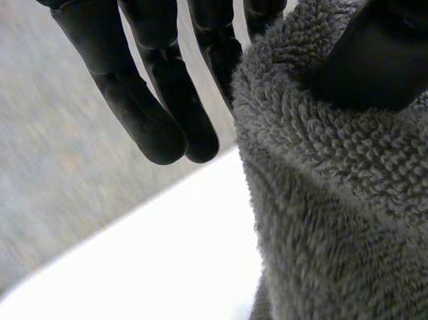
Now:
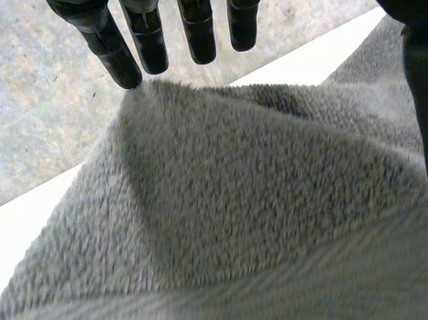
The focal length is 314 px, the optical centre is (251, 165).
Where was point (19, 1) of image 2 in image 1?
[71, 80]
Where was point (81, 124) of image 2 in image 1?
[120, 182]
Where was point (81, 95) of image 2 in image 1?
[122, 157]
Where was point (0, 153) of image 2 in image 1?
[48, 215]
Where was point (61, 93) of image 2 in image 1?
[104, 156]
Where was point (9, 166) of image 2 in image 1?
[53, 226]
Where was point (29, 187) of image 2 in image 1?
[73, 245]
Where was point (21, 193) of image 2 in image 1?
[65, 251]
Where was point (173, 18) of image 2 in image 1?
[203, 83]
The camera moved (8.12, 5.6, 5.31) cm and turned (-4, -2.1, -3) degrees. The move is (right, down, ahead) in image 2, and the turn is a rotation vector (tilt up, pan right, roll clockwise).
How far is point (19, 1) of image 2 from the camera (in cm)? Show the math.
In image 1: (71, 80)
Lens distortion: small
Without the rotation = (71, 80) rotated by (4, 2.1, 3) degrees = (87, 49)
Shift in x = 87 − 19 = 68 px
Pixels from centre = 87 − 251 = -164 px
Depth = (focal length × move right − pixels from centre × move ahead) / shift = (314 × 8.12 − (-164) × 5.31) / 68 = (2549.68 − (-870.84)) / 68 = 3420.52 / 68 = 50.3 cm
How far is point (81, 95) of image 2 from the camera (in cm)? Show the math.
In image 1: (122, 157)
Lens distortion: small
Without the rotation = (122, 157) rotated by (4, 2.1, 3) degrees = (136, 129)
Shift in x = 136 − 81 = 55 px
Pixels from centre = 136 − 251 = -115 px
Depth = (focal length × move right − pixels from centre × move ahead) / shift = (314 × 8.12 − (-115) × 5.31) / 55 = (2549.68 − (-610.65)) / 55 = 3160.33 / 55 = 57.5 cm
